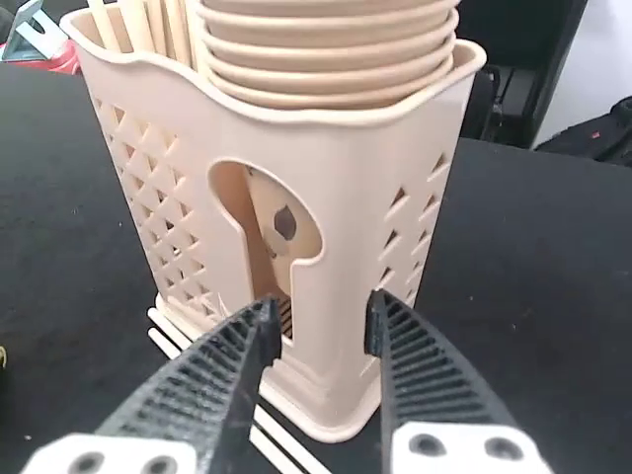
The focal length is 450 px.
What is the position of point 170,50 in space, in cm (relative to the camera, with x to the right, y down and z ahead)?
(-5.7, -7.3, 18.3)

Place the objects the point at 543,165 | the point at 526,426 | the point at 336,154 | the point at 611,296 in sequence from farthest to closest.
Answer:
the point at 543,165 → the point at 611,296 → the point at 526,426 → the point at 336,154

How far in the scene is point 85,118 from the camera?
0.410 m

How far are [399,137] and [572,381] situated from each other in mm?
181

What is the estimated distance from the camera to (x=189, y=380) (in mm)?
94

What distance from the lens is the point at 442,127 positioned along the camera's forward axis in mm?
137

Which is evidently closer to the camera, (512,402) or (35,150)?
(512,402)

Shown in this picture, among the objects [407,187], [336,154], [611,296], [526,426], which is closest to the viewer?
[336,154]

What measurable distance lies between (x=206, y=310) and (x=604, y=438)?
195 mm

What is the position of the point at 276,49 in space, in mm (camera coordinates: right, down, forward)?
(-9, -47, 117)

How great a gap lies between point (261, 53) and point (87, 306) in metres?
0.194

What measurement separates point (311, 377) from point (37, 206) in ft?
0.801

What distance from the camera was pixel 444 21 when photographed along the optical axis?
121 mm

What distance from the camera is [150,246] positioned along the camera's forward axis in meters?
0.223

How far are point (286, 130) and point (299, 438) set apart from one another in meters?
0.150

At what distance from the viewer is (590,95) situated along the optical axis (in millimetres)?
1074

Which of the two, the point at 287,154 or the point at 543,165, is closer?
the point at 287,154

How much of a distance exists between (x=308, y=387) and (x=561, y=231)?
8.42 inches

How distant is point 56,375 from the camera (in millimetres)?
220

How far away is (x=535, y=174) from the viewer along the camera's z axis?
0.351m

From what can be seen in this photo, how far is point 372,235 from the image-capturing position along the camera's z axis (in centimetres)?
13.5

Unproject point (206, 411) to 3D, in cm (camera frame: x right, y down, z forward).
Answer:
(-2.0, 3.5, 8.7)

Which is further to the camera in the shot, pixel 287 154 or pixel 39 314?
pixel 39 314
